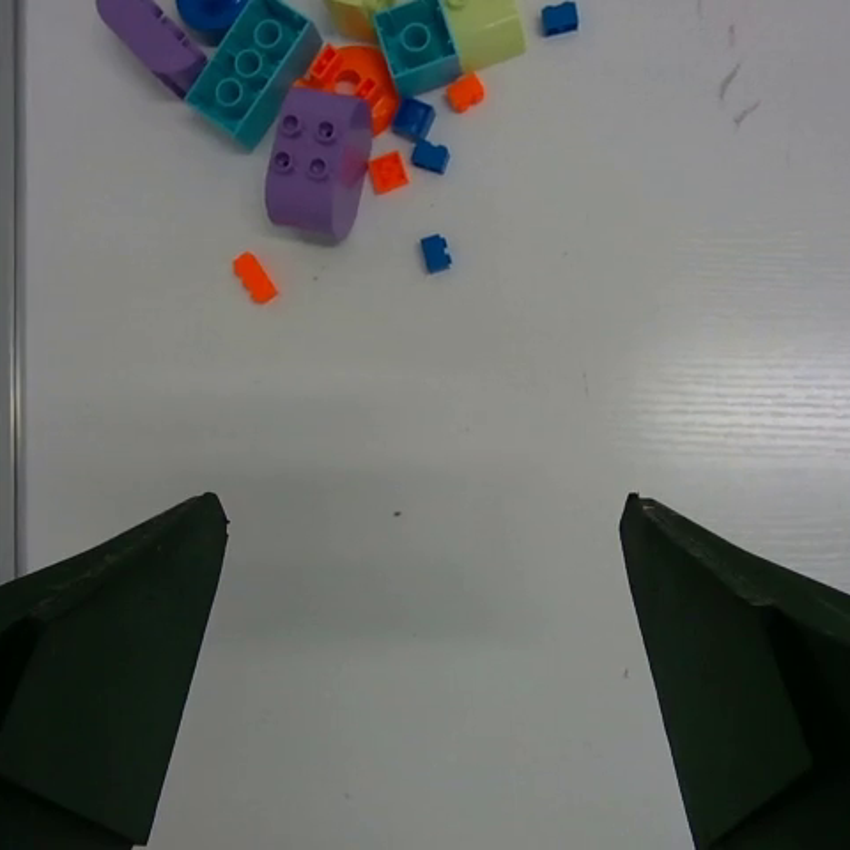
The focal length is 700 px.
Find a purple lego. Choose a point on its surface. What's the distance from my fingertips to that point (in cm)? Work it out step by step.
Where the fingertips would meet: at (419, 512), depth ≈ 14.9 cm
Purple lego: at (324, 133), depth ≈ 29.8 cm
Forward = object depth − fingertip depth = 29.8 − 14.9 = 14.9 cm
Right of the fingertips ≈ -4.8 cm
Down from the fingertips ≈ -14.4 cm
Straight-line distance = √(forward² + right² + down²) = √(14.9² + (-4.8)² + (-14.4)²) = 21.3 cm
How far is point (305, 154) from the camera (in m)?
0.298
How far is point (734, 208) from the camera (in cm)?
31.2
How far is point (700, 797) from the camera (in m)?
0.105
